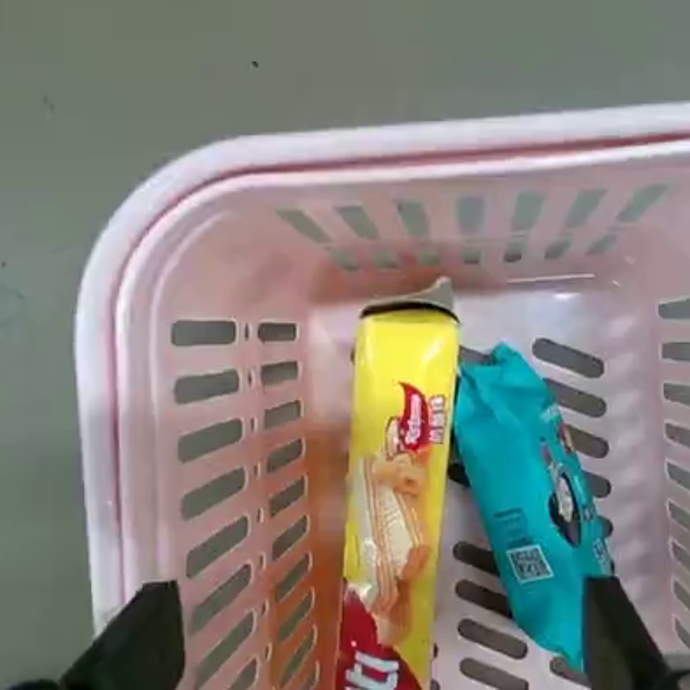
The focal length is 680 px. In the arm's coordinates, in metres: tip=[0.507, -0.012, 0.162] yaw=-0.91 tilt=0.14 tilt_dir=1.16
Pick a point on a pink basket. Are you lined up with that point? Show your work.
Pink basket: pixel (481, 132)
Spot straight below the gripper: (412, 517)
Offset right in the picture ≈ 0.023 m
Offset up in the picture ≈ 0.104 m
Picture right, in the arm's axes = (cos(yaw), sin(yaw)) = (cos(-0.91), sin(-0.91)) = (0.614, -0.790)
Picture up, in the arm's axes = (-sin(yaw), cos(yaw)) = (0.790, 0.614)
Move = offset right · picture right + offset up · picture up = 0.023 · (0.614, -0.790) + 0.104 · (0.790, 0.614) = (0.096, 0.046) m
Goal = tip + move = (0.507, -0.012) + (0.096, 0.046) = (0.603, 0.034) m
Length of the move = √(0.096² + 0.046²) = 0.106 m
Lined up (within 0.02 m)? 0.106 ≥ 0.02, so no
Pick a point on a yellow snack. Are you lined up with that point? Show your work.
Yellow snack: pixel (390, 527)
Spot straight below the gripper: (412, 517)
Offset right in the picture ≈ -0.007 m
Offset up in the picture ≈ -0.004 m
Picture right, in the arm's axes = (cos(yaw), sin(yaw)) = (cos(-0.91), sin(-0.91)) = (0.614, -0.790)
Picture up, in the arm's axes = (-sin(yaw), cos(yaw)) = (0.790, 0.614)
Move = offset right · picture right + offset up · picture up = -0.007 · (0.614, -0.790) + (-0.004) · (0.790, 0.614) = (-0.007, 0.003) m
Goal = tip + move = (0.507, -0.012) + (-0.007, 0.003) = (0.500, -0.009) m
Length of the move = √((-0.007)² + 0.003²) = 0.008 m
Lined up (within 0.02 m)? 0.008 < 0.02, so yes
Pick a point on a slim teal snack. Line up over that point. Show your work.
Slim teal snack: pixel (539, 508)
Spot straight below the gripper: (412, 517)
Offset right in the picture ≈ 0.044 m
Offset up in the picture ≈ -0.008 m
Picture right, in the arm's axes = (cos(yaw), sin(yaw)) = (cos(-0.91), sin(-0.91)) = (0.614, -0.790)
Picture up, in the arm's axes = (-sin(yaw), cos(yaw)) = (0.790, 0.614)
Move = offset right · picture right + offset up · picture up = 0.044 · (0.614, -0.790) + (-0.008) · (0.790, 0.614) = (0.021, -0.040) m
Goal = tip + move = (0.507, -0.012) + (0.021, -0.040) = (0.528, -0.052) m
Length of the move = √(0.021² + (-0.040)²) = 0.045 m
Lined up before the move (within 0.02 m)? 0.045 ≥ 0.02, so no
